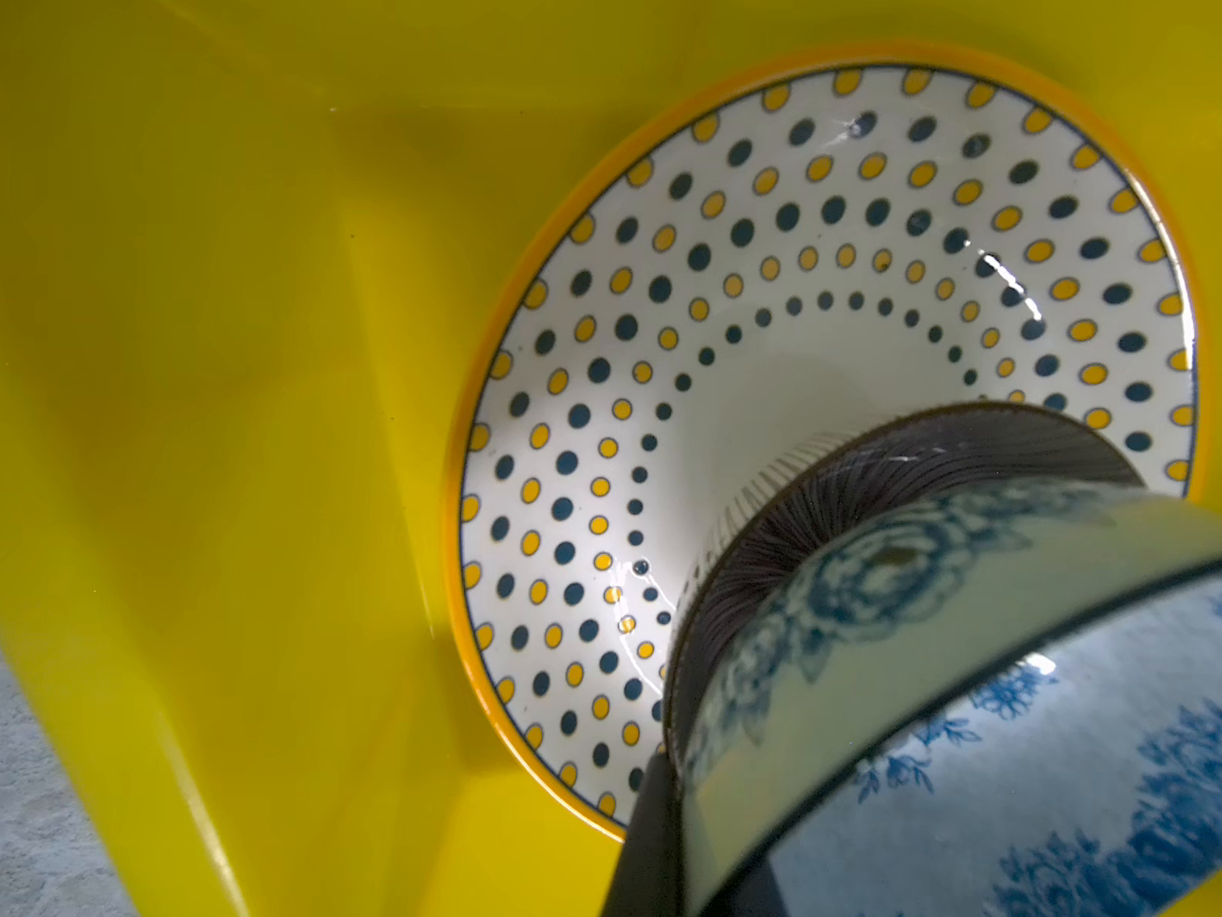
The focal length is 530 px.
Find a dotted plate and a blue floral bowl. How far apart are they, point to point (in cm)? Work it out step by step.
Dotted plate: pixel (878, 247), depth ~ 13.6 cm
Blue floral bowl: pixel (1054, 685), depth ~ 12.0 cm
Gap in the image plane ~ 10.6 cm
Depth gap = 13.6 - 12.0 = 1.6 cm
Total distance = sqrt(gap in the image plane**2 + depth gap**2) = sqrt(10.6**2 + 1.6**2) = 10.7 cm
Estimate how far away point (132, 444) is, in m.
0.081
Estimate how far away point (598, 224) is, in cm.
10.6
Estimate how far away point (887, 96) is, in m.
0.107
